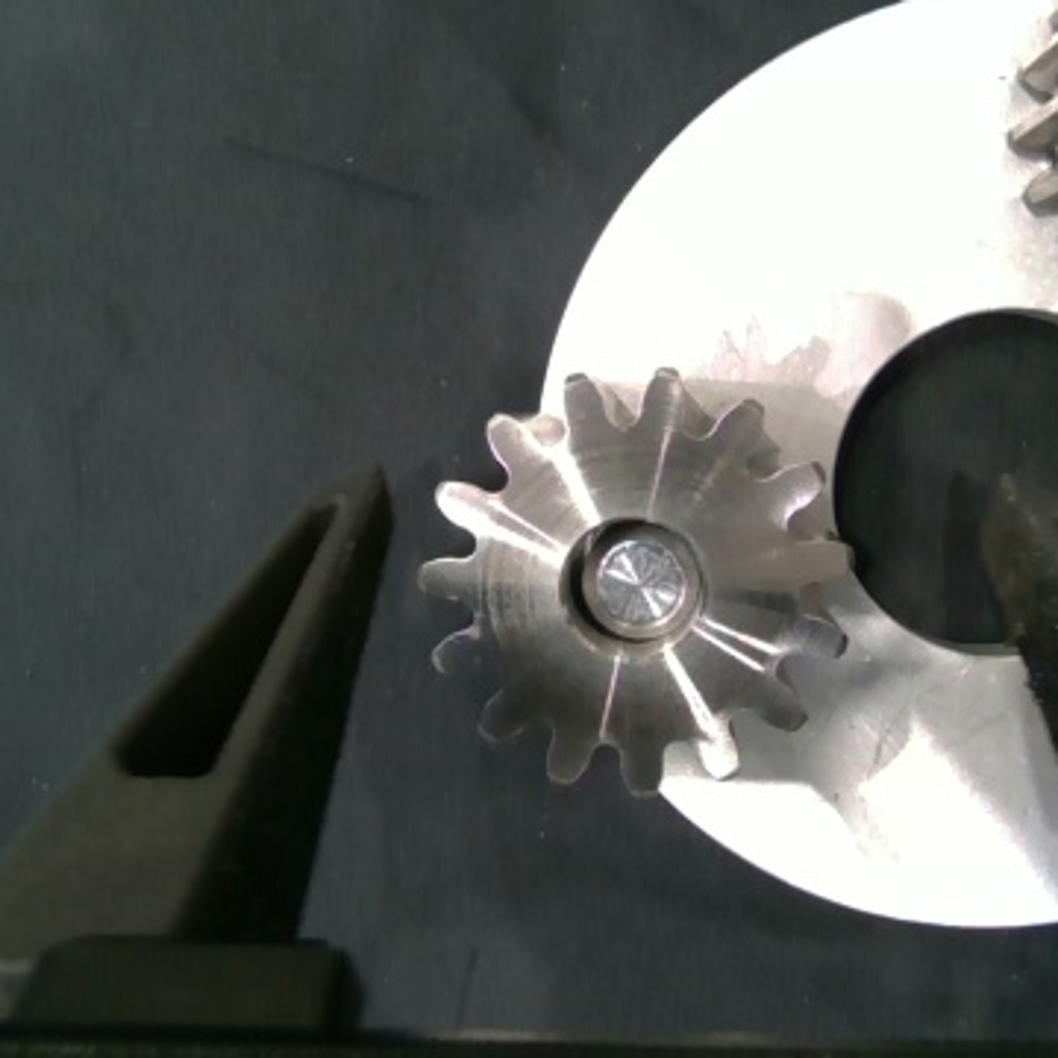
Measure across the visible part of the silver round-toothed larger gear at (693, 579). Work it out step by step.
Physical size ≈ 4.8 cm
Edge pixels: (437, 596), (847, 569)
Size in the image = √((847 - 437)² + (596 - 569)²) = 411 px
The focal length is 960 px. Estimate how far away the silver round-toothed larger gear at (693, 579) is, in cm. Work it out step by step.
Depth = focal length · physical size / size in the image = 960 · 4.8 / 411 = 11.2 cm
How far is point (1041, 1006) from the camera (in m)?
0.159
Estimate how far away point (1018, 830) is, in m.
0.150
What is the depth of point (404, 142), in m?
0.143
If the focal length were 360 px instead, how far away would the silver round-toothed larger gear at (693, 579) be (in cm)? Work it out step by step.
Depth = focal length · physical size / size in the image = 360 · 4.8 / 411 = 4.2 cm
